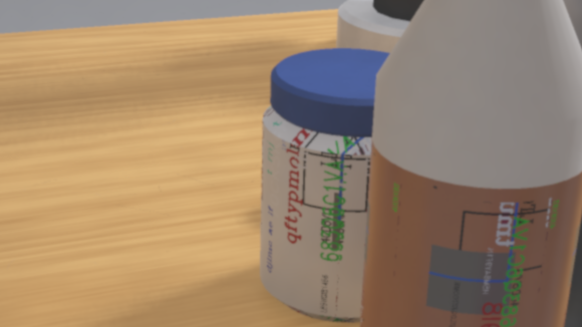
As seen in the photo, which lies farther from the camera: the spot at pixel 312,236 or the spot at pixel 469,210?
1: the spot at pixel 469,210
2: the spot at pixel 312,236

2: the spot at pixel 312,236

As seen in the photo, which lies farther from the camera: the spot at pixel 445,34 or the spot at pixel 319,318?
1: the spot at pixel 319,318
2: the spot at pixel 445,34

1: the spot at pixel 319,318

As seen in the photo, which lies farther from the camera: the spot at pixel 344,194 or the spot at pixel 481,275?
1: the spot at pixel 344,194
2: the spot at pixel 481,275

1: the spot at pixel 344,194

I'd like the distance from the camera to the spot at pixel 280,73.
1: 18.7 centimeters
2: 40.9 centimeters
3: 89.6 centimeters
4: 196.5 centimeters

2: 40.9 centimeters

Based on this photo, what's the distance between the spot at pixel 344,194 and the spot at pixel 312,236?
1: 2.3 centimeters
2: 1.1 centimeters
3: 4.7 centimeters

1: 2.3 centimeters

